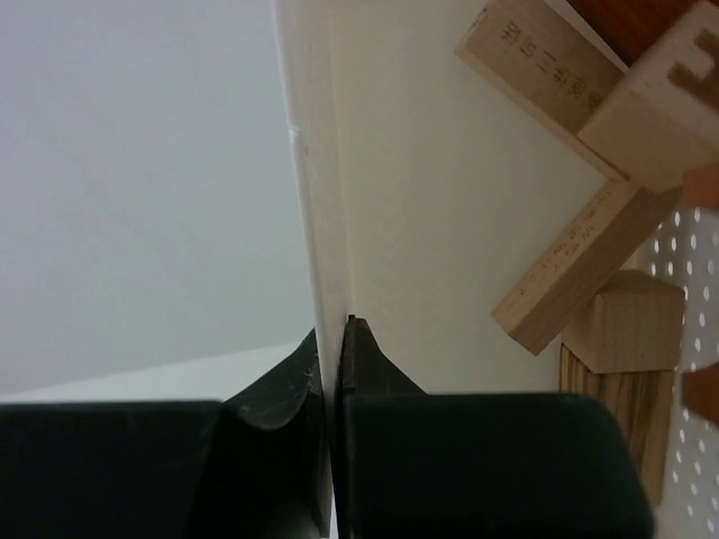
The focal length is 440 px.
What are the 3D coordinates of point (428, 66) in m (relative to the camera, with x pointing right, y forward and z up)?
(0.026, 0.174, 0.081)

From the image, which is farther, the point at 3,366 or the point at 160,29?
the point at 3,366

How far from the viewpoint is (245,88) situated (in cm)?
54.7

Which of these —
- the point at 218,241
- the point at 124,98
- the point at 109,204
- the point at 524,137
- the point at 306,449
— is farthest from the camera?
the point at 218,241

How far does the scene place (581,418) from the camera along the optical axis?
0.109 ft

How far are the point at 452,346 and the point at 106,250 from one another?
0.638 m

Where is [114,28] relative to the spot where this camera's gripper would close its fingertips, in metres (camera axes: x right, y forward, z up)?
(-0.275, 0.342, 0.291)

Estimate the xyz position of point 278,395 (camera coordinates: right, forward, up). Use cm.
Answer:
(-1.6, 8.1, -2.3)

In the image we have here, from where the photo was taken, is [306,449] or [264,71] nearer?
[306,449]

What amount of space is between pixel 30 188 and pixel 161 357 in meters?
0.378

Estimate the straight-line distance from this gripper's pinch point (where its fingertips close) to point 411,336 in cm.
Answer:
6.8

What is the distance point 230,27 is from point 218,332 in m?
0.521

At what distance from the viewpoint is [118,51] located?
507mm

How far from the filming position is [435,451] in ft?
0.103

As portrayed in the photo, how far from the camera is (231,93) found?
0.552 m

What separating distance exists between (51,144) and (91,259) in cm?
18.8

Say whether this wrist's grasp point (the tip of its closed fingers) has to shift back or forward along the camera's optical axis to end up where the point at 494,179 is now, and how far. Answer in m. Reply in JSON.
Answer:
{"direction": "forward", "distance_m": 0.032}

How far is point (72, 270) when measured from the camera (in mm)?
682

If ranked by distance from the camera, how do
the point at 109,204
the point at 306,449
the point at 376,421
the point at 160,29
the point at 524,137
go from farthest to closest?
the point at 109,204 → the point at 160,29 → the point at 524,137 → the point at 306,449 → the point at 376,421

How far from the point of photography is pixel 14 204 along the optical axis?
602mm

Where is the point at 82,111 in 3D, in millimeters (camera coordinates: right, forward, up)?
(-347, 537, 195)

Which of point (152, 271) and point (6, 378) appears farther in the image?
point (6, 378)

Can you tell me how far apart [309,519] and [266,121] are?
0.568 meters

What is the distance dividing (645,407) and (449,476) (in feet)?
0.572

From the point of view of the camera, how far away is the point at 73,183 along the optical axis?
0.592 meters

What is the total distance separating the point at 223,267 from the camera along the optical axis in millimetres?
725

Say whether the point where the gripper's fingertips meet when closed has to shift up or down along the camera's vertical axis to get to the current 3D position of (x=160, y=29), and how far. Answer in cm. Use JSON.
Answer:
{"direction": "up", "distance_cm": 29.2}
